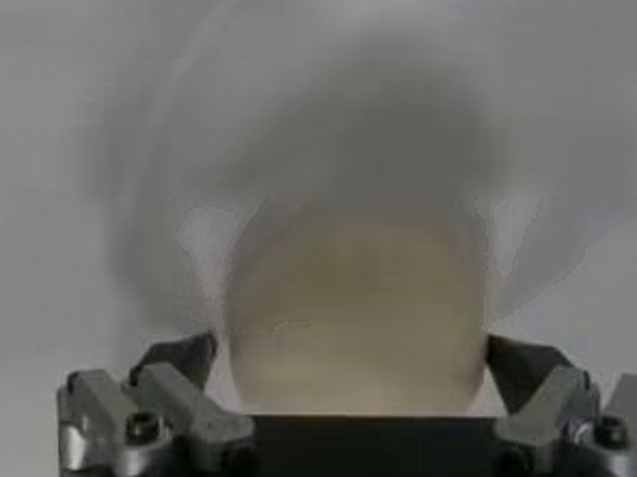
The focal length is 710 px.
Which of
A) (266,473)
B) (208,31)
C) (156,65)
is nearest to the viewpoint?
(266,473)

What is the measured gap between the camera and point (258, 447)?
155 mm

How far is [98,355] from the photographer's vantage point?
246mm

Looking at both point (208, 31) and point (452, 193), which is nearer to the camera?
point (208, 31)

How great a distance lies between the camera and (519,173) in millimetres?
241

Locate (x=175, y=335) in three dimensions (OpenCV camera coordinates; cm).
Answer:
(-4.9, 3.3, 24.5)

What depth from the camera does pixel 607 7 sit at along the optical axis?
0.231 meters

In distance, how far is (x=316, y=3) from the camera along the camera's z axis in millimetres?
221

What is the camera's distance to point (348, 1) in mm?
223

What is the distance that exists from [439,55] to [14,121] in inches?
5.75

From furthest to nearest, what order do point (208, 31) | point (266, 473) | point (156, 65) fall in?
point (156, 65), point (208, 31), point (266, 473)

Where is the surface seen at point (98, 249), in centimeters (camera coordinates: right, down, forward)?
(-7.5, 0.3, 24.3)

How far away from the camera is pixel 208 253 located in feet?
0.785

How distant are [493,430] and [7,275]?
6.70 inches

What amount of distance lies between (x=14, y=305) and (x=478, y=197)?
163 millimetres

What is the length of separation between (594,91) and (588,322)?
8.0 cm

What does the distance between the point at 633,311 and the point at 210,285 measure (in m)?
0.147

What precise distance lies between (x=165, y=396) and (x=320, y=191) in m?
0.094

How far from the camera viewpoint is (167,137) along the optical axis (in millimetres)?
222

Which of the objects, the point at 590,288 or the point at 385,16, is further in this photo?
the point at 590,288

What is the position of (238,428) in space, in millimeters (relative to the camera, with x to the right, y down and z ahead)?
(-17, 40, 153)

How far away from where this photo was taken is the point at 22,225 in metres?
0.242
